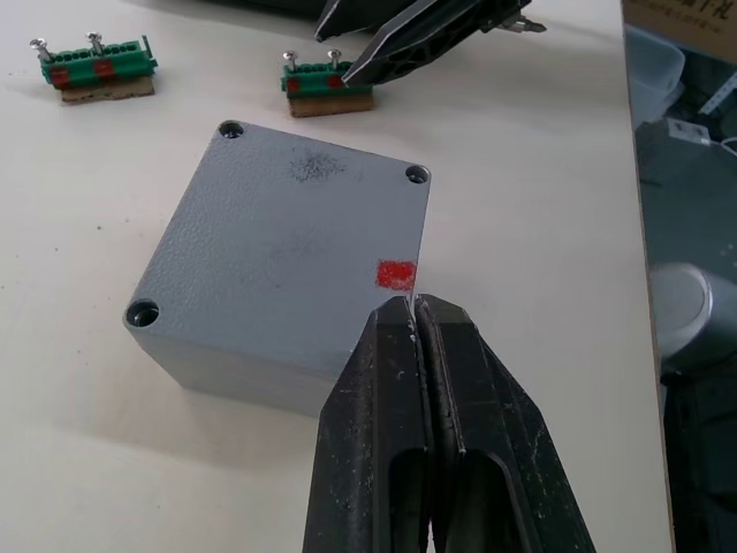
**Question:** camera to the spot at 495,409 distance pls
Options: 3cm | 6cm
**Answer:** 6cm

**Question:** camera to the spot at 177,315 distance pls
Options: 11cm | 18cm
**Answer:** 11cm

**Question:** camera to the spot at 697,421 distance pls
Options: 52cm | 31cm
**Answer:** 31cm

**Question:** camera to the spot at 451,395 distance pls
Options: 12cm | 6cm
**Answer:** 6cm

**Question:** camera to the spot at 252,277 distance pls
Options: 3cm | 12cm | 6cm
**Answer:** 12cm

**Question:** camera to the spot at 105,507 distance pls
Options: 8cm | 14cm | 4cm
**Answer:** 14cm

**Question:** Let me know the depth of the spot at 417,384.
Options: 7cm | 4cm
**Answer:** 7cm

